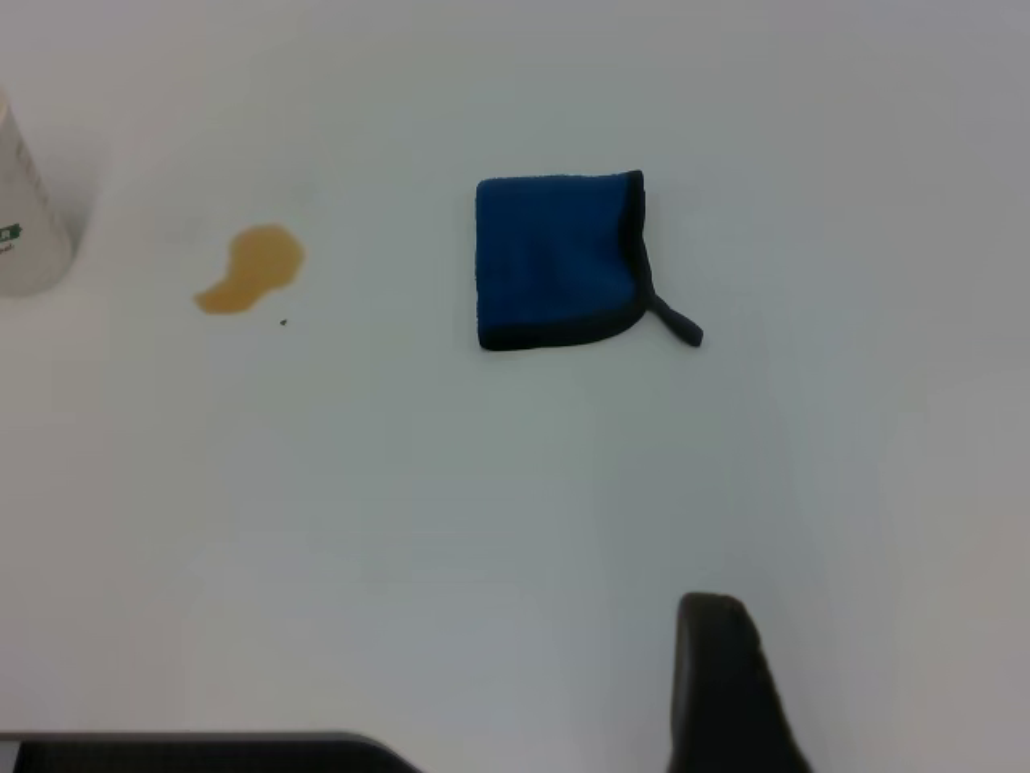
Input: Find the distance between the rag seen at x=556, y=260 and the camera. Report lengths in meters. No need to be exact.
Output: 0.60 m
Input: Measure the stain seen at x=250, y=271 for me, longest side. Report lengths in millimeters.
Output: 76 mm
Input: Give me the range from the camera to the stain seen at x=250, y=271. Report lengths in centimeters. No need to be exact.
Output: 62 cm
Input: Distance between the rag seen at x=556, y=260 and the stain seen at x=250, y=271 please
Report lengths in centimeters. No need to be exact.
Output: 19 cm
